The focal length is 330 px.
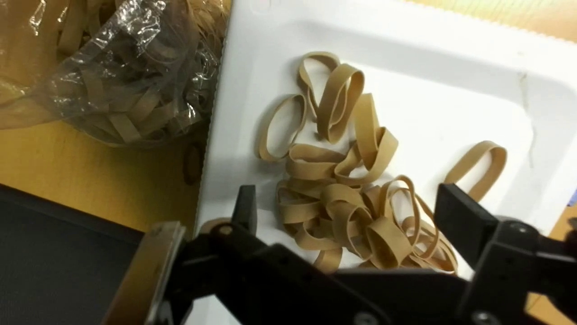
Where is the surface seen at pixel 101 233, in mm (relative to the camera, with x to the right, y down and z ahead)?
(-267, 100, 472)

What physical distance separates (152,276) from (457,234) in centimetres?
12.0

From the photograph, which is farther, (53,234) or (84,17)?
(53,234)

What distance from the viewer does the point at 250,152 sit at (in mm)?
246

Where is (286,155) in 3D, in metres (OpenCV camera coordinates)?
(-0.001, -0.006, 0.242)

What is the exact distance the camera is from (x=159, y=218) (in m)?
0.46

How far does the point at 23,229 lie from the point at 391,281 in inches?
22.07

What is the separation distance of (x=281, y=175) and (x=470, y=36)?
15.7 centimetres

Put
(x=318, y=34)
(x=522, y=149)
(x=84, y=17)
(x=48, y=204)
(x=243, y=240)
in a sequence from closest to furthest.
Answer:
(x=243, y=240) < (x=318, y=34) < (x=522, y=149) < (x=84, y=17) < (x=48, y=204)

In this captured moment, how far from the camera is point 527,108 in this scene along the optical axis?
0.23 meters

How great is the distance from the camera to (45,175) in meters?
0.45

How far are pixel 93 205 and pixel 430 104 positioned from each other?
44.9 centimetres

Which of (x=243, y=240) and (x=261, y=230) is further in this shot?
(x=261, y=230)

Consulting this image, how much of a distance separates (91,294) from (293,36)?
19.45 inches

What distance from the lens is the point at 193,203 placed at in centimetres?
45.2

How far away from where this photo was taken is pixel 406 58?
222 mm

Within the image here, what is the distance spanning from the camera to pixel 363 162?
0.797ft

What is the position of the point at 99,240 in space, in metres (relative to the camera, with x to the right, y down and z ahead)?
(-0.271, 0.111, 0.475)

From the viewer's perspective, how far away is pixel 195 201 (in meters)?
0.45

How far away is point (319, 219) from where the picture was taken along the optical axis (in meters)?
0.24

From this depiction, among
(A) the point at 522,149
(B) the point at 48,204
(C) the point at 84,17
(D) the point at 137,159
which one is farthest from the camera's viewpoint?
(B) the point at 48,204

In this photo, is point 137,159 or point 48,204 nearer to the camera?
point 137,159

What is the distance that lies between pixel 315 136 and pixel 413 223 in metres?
0.10
